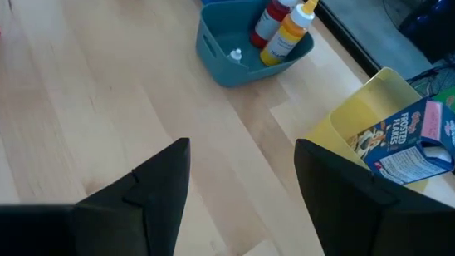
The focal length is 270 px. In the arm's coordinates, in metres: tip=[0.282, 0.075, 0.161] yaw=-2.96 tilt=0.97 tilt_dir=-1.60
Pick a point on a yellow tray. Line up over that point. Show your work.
Yellow tray: pixel (386, 94)
Going straight down, the gripper lands at: (176, 223)
Error right in the picture ≈ 0.297 m
Error up in the picture ≈ 0.191 m
Picture right, in the arm's axes = (cos(yaw), sin(yaw)) = (cos(-2.96), sin(-2.96)) = (-0.984, -0.181)
Picture up, in the arm's axes = (-sin(yaw), cos(yaw)) = (0.181, -0.984)
Move = error right · picture right + error up · picture up = 0.297 · (-0.984, -0.181) + 0.191 · (0.181, -0.984) = (-0.258, -0.242) m
New position = tip + move = (0.282, 0.075) + (-0.258, -0.242) = (0.024, -0.167) m
Distance to move = √((-0.258)² + (-0.242)²) = 0.354 m
Already lined up (within 0.02 m)? 0.354 ≥ 0.02, so no
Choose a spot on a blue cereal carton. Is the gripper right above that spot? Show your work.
Blue cereal carton: pixel (405, 147)
Going straight down, the gripper lands at: (176, 223)
Error right in the picture ≈ 0.196 m
Error up in the picture ≈ 0.061 m
Picture right, in the arm's axes = (cos(yaw), sin(yaw)) = (cos(-2.96), sin(-2.96)) = (-0.984, -0.181)
Picture up, in the arm's axes = (-sin(yaw), cos(yaw)) = (0.181, -0.984)
Move = error right · picture right + error up · picture up = 0.196 · (-0.984, -0.181) + 0.061 · (0.181, -0.984) = (-0.182, -0.096) m
New position = tip + move = (0.282, 0.075) + (-0.182, -0.096) = (0.100, -0.021) m
Distance to move = √((-0.182)² + (-0.096)²) = 0.206 m
Lined up (within 0.02 m)? 0.206 ≥ 0.02, so no
